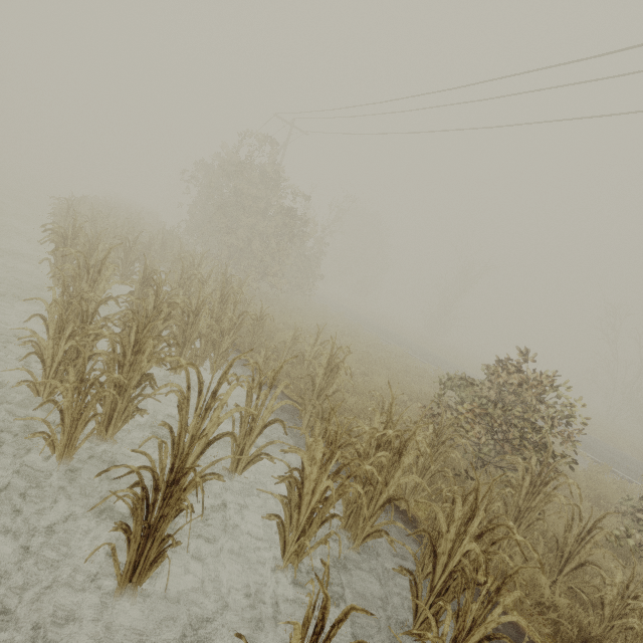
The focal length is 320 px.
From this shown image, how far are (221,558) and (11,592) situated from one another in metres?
1.60

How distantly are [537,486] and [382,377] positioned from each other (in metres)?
5.90

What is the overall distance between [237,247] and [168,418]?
500 inches

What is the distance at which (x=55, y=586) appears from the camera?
2525mm

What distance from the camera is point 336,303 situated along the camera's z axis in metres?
32.5

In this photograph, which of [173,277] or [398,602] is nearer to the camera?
[398,602]

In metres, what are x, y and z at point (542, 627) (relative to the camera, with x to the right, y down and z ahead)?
(2.53, 3.51, 3.69)

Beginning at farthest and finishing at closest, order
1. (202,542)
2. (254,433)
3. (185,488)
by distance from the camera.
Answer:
(254,433), (202,542), (185,488)

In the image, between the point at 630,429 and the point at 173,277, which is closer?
the point at 173,277

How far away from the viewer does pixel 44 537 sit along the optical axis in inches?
111

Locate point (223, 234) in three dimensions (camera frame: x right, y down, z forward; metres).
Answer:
(-5.15, -4.57, 16.91)

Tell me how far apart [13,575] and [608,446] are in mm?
22104

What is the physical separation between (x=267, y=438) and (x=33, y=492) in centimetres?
305

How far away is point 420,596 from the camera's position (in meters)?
3.19

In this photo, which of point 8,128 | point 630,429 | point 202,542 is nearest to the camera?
point 202,542

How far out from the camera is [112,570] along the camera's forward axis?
2.78 m

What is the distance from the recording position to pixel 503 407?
578 cm

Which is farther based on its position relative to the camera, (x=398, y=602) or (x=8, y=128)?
(x=8, y=128)

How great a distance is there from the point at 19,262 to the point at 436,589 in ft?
39.7

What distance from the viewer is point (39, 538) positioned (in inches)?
110

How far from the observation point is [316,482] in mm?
3346

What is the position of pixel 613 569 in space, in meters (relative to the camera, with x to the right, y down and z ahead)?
(4.53, 3.84, 4.99)
